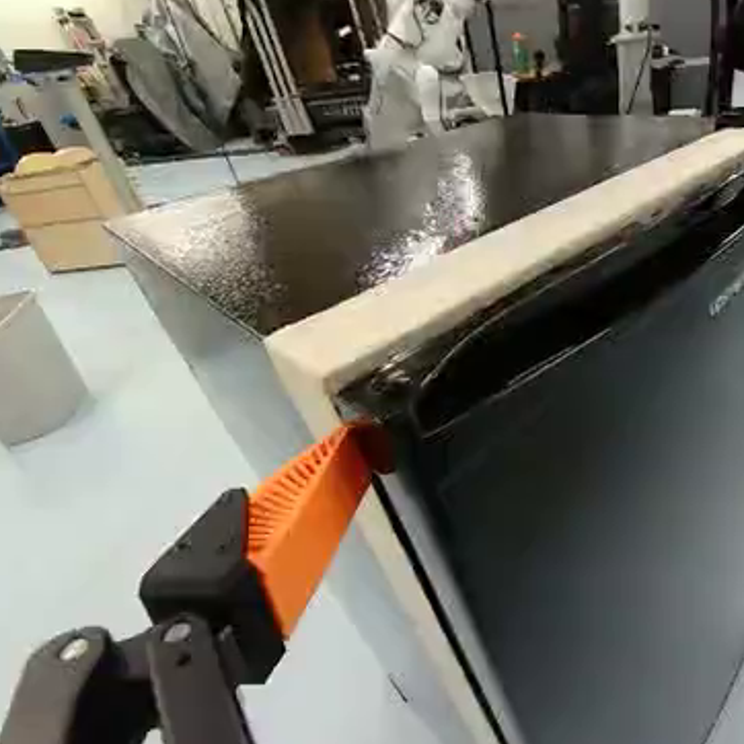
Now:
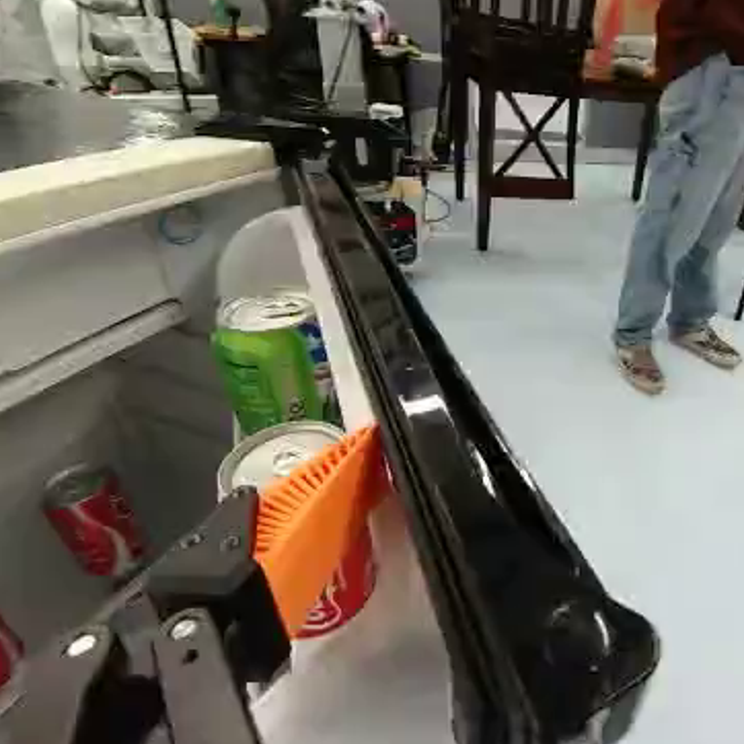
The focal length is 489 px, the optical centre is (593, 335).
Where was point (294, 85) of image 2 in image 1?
[581, 109]
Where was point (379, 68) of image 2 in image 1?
[650, 81]
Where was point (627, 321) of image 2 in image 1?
out of view
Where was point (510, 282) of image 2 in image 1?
out of view
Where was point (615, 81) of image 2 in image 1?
out of view
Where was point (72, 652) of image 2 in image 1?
on the gripper
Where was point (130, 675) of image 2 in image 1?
on the gripper
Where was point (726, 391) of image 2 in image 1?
out of view
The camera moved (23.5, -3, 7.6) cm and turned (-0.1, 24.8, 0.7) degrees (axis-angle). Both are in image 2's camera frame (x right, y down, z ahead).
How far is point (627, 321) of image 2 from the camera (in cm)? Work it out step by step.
Same point in image 1: out of view, so can't triangulate
Depth ~ 158.6 cm
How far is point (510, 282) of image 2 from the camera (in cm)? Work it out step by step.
Same point in image 1: out of view, so can't triangulate
Depth ~ 197.0 cm
